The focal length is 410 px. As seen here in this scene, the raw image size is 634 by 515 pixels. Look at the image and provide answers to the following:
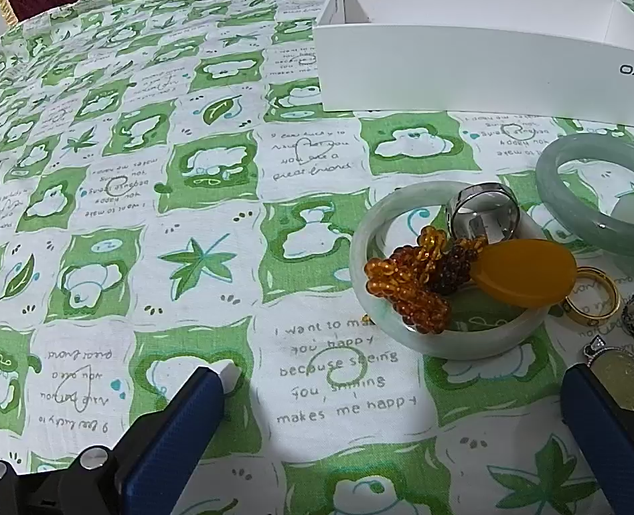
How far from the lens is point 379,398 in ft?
0.352

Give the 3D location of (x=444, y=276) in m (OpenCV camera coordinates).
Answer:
(0.036, 0.005, 0.113)

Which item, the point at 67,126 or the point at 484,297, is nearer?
the point at 484,297

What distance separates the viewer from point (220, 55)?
9.61 inches

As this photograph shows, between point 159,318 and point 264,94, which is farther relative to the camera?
point 264,94

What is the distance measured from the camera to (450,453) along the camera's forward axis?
0.094 meters

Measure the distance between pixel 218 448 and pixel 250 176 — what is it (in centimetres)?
10.7

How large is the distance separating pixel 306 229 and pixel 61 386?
0.108 meters

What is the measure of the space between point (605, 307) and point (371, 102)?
5.25 inches

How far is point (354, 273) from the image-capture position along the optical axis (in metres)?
0.131

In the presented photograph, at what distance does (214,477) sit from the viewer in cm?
9.9

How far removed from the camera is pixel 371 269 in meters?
0.102

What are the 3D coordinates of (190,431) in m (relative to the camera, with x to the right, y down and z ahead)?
(-0.033, 0.042, 0.093)

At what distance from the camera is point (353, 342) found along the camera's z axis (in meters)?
0.119

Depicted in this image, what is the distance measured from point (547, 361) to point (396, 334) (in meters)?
0.046

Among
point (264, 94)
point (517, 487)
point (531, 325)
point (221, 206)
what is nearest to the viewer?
point (517, 487)

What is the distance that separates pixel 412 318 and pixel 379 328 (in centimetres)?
2.1

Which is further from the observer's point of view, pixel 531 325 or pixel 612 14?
pixel 612 14

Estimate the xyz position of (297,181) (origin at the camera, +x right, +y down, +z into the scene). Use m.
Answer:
(-0.008, -0.030, 0.162)

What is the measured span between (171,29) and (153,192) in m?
0.219

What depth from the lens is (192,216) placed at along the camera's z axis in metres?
0.160

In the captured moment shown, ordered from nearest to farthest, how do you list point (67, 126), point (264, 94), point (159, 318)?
point (159, 318)
point (264, 94)
point (67, 126)

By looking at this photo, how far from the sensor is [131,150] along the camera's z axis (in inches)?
7.67
